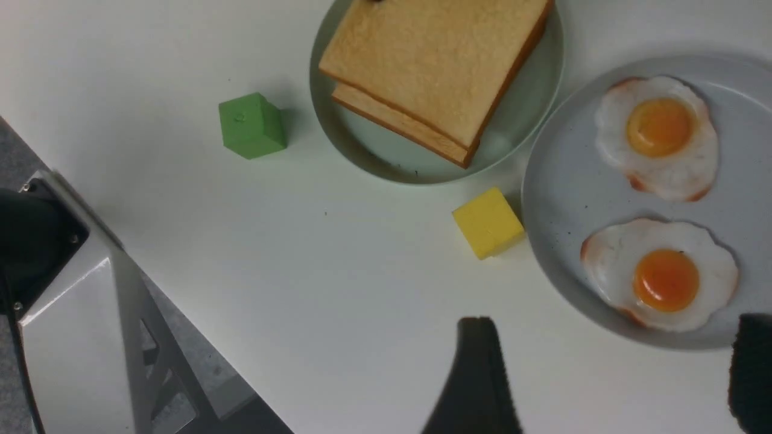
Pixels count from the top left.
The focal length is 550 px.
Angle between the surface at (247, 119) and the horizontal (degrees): 2
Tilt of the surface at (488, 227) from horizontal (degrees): 1
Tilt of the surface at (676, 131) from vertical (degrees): 77
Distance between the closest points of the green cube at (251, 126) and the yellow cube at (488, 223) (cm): 15.1
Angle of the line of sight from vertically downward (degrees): 19
